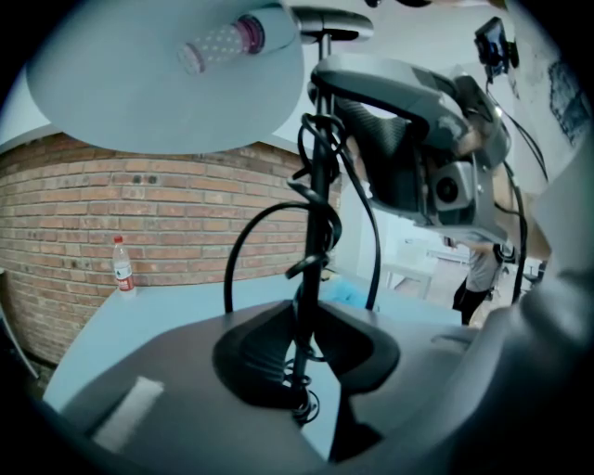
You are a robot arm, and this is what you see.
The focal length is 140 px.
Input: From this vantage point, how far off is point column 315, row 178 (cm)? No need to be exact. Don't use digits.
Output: ten centimetres
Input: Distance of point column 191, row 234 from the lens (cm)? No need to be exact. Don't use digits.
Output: fifty centimetres
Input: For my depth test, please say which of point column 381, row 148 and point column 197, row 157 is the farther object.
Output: point column 197, row 157
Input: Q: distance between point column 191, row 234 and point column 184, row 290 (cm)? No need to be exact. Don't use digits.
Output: twenty-four centimetres
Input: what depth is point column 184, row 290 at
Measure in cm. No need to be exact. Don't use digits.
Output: forty-six centimetres
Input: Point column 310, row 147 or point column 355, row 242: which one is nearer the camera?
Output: point column 310, row 147
